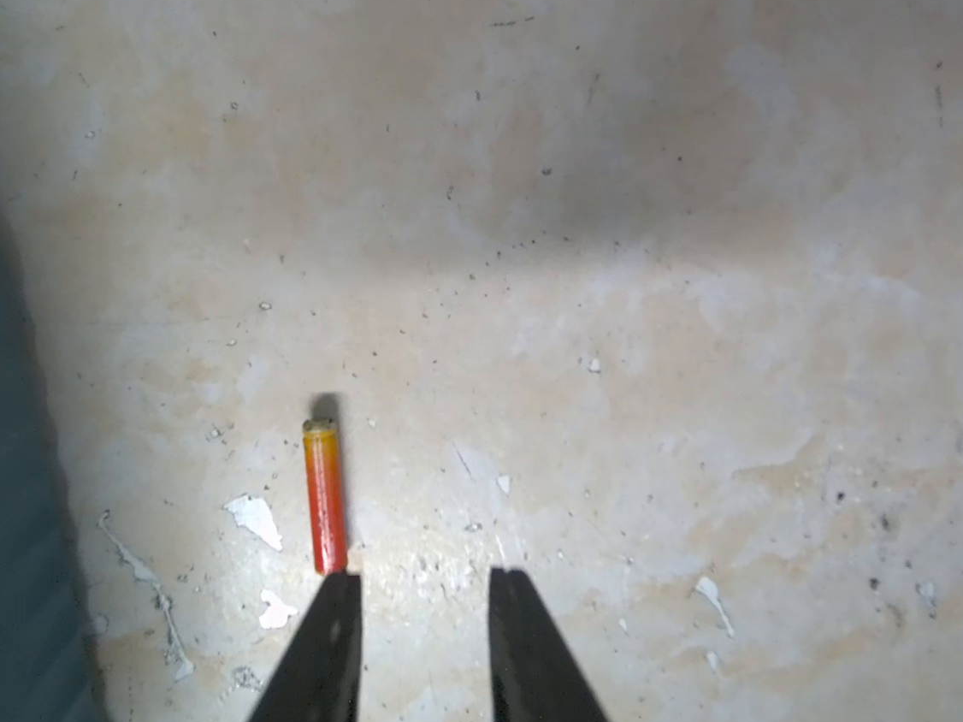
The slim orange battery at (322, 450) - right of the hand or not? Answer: No.
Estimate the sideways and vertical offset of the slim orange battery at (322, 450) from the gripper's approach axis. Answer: 22 millimeters to the left, 28 millimeters down.
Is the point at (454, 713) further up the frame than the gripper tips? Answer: No.
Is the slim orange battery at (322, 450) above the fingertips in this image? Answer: Yes.
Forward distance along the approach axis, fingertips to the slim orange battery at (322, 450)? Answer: 66 millimeters.
